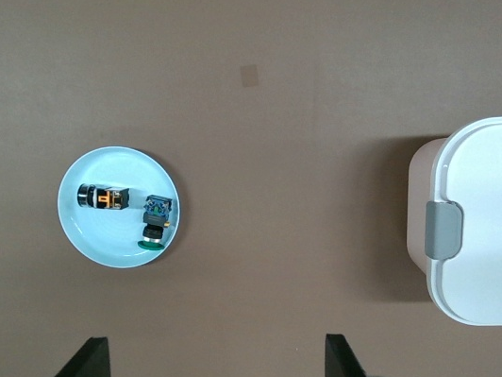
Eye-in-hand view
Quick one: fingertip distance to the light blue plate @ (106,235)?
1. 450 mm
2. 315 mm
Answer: 1.
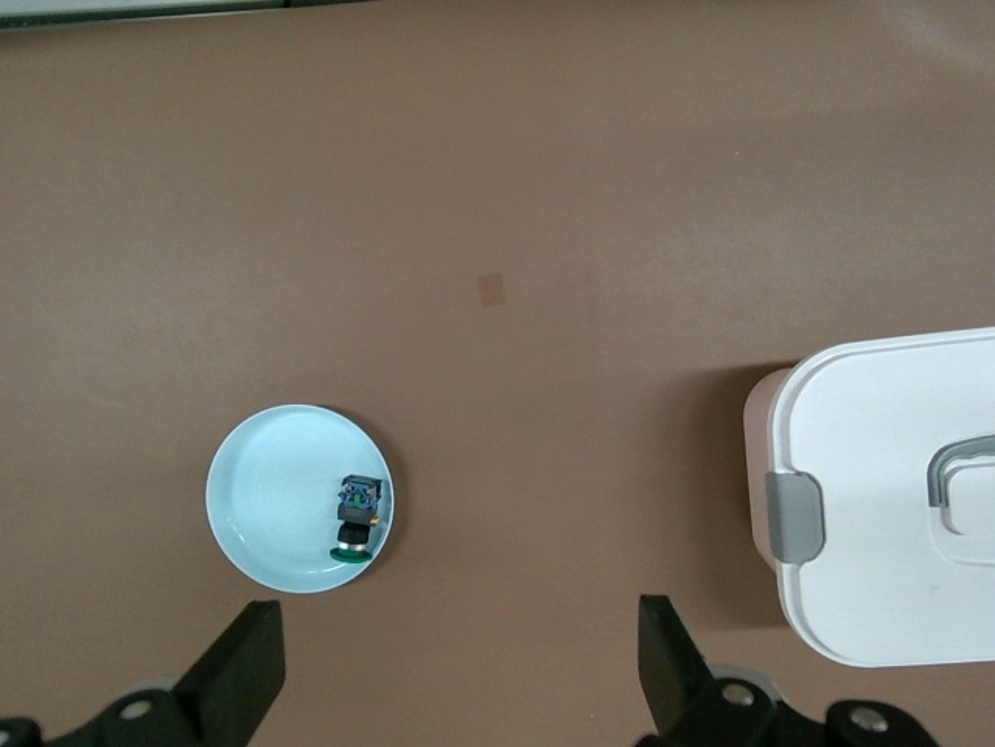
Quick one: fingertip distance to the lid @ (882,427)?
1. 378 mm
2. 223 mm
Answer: 1.
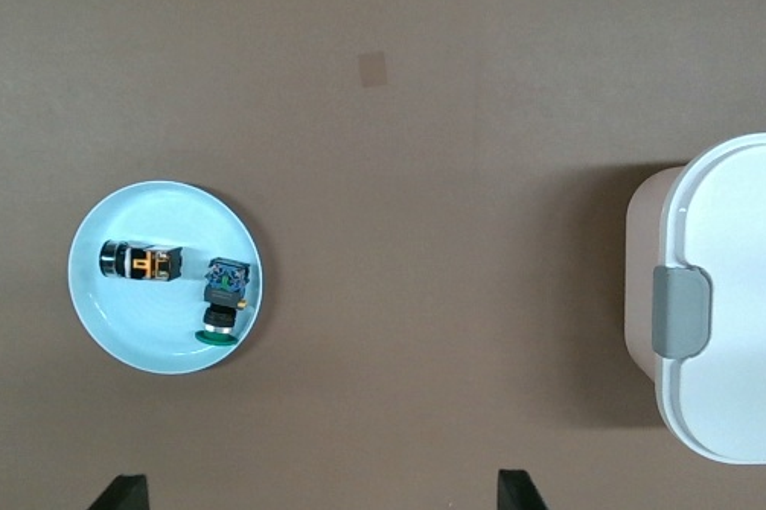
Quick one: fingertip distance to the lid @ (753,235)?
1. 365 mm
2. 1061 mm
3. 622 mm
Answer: 1.
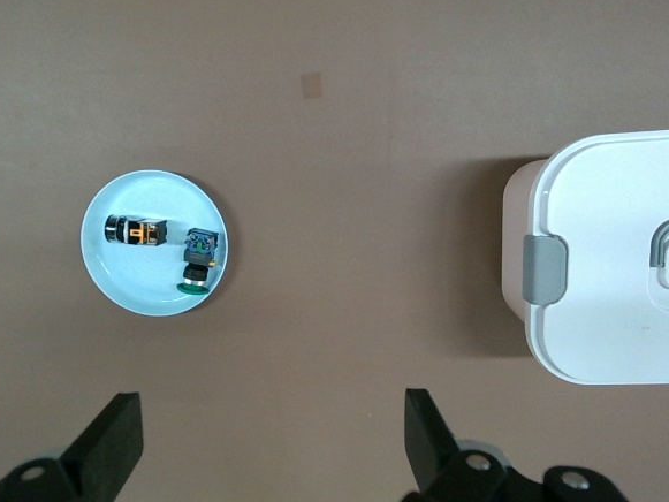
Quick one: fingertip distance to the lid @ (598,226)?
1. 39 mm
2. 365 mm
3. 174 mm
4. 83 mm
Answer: 2.
